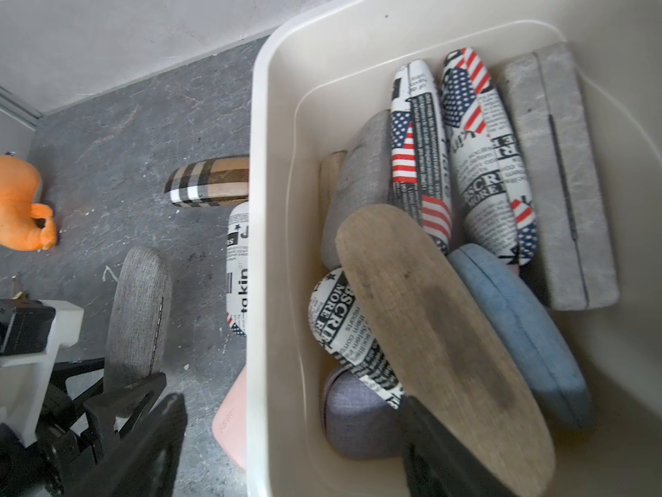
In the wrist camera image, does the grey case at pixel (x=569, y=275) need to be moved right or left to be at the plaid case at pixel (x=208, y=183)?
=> left
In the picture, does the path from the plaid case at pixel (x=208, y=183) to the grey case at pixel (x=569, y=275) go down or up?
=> down
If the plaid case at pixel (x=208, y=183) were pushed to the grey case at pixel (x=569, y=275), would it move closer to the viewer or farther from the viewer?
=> closer
